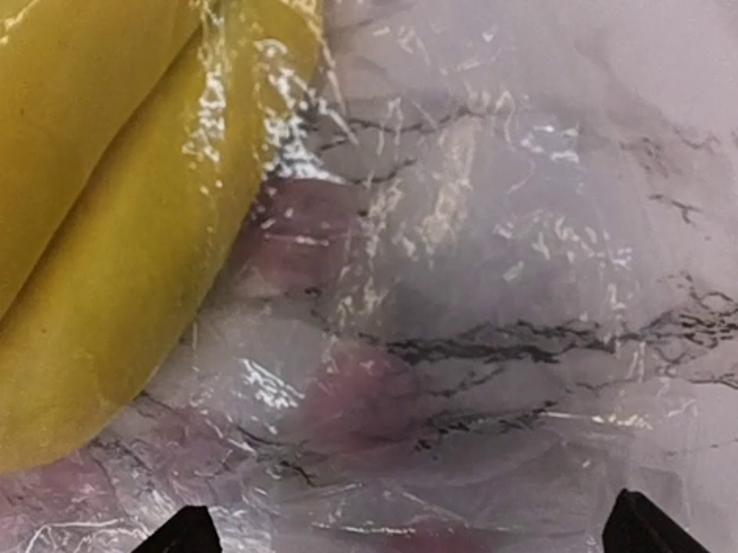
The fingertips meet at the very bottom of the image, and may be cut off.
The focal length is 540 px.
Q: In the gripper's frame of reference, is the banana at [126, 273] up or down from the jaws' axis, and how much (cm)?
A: up: 5.2
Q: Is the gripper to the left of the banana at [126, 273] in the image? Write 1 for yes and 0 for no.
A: 0
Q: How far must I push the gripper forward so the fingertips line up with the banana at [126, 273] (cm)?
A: 0.7
